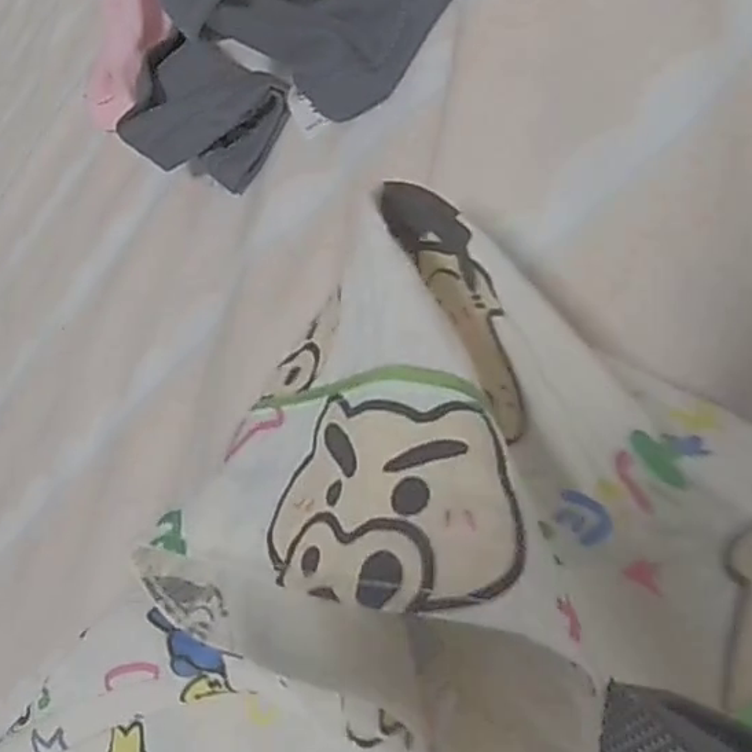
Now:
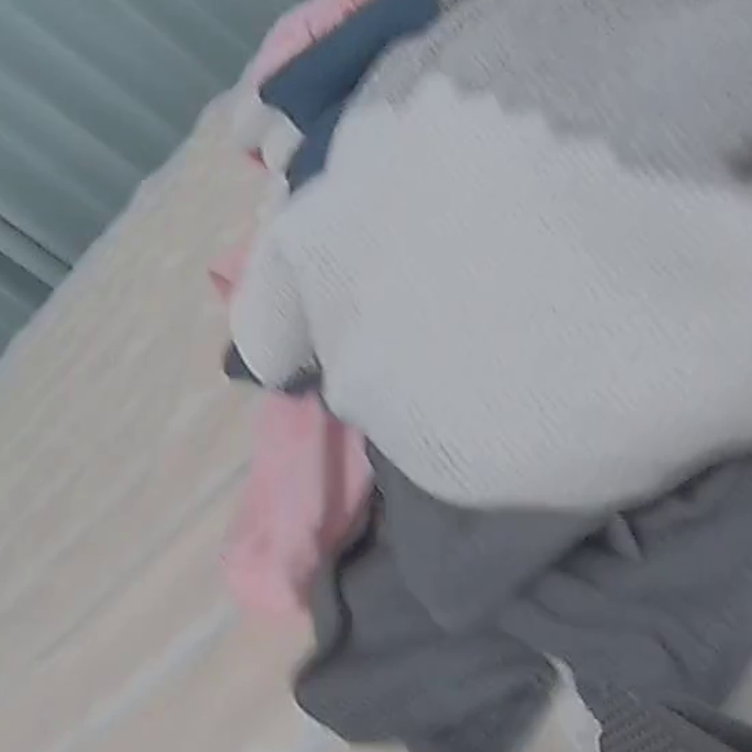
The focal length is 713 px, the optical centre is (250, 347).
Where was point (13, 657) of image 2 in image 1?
out of view
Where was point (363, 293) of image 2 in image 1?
out of view
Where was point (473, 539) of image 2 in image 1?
out of view
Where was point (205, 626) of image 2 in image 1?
[81, 160]
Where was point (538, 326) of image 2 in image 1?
out of view
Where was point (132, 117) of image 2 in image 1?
out of view
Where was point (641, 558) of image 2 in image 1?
out of view
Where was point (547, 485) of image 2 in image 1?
out of view
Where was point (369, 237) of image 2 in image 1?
out of view
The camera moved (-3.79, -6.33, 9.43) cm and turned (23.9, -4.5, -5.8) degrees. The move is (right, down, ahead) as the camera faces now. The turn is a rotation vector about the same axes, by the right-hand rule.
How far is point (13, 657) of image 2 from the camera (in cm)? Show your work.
Match in image 1: out of view, so can't triangulate
Estimated depth ≈ 40.3 cm
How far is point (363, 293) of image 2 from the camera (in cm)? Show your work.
Match in image 1: out of view, so can't triangulate
Estimated depth ≈ 16.3 cm
